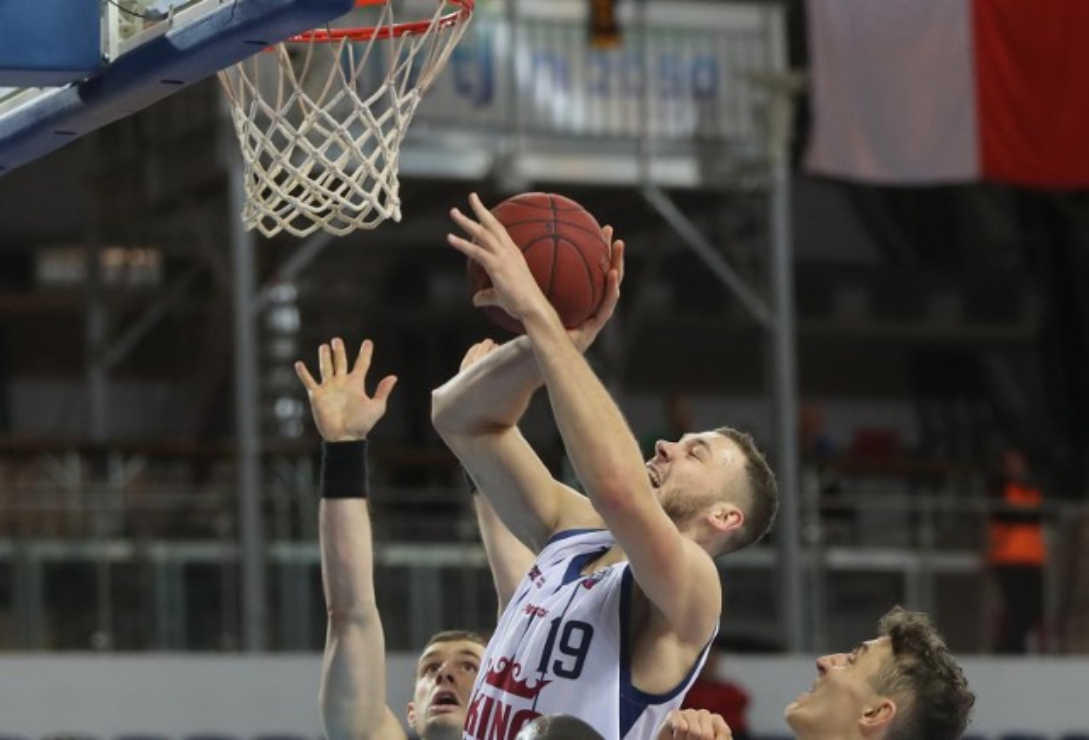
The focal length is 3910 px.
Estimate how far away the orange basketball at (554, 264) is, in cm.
831.0
